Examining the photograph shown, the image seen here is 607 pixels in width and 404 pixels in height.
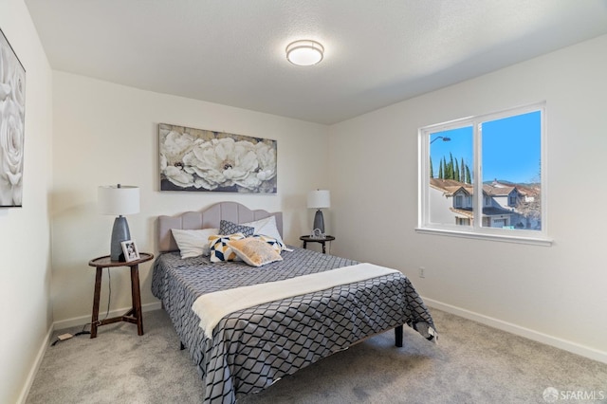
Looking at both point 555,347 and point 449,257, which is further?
point 449,257

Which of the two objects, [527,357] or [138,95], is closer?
[527,357]

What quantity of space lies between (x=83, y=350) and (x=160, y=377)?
0.88 m

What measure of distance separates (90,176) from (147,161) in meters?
0.55

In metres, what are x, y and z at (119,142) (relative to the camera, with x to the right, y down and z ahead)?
(-1.95, -0.63, 3.03)

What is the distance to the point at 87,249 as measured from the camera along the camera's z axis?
9.41 feet

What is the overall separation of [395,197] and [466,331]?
64.4 inches

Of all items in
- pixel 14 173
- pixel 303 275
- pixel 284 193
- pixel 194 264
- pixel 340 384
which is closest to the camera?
pixel 14 173

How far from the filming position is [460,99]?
3.01m

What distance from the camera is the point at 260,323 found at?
1596 millimetres

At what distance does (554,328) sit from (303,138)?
3561mm

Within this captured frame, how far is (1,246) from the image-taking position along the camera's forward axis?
1443 millimetres

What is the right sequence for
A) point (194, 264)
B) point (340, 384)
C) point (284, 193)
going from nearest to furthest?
point (340, 384), point (194, 264), point (284, 193)

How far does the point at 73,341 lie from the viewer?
97.7 inches

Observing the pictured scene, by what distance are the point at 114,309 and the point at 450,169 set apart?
3.96 m

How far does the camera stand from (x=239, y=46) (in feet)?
7.48

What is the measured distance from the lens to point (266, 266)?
269 cm

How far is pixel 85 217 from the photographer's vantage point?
286 centimetres

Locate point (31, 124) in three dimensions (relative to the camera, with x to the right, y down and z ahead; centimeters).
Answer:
(-191, -54, 202)

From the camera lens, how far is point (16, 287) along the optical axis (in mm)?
1684

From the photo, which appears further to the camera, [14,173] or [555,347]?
[555,347]

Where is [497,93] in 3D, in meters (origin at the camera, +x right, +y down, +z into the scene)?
(1.84, -1.03, 2.72)

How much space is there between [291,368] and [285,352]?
0.38 ft
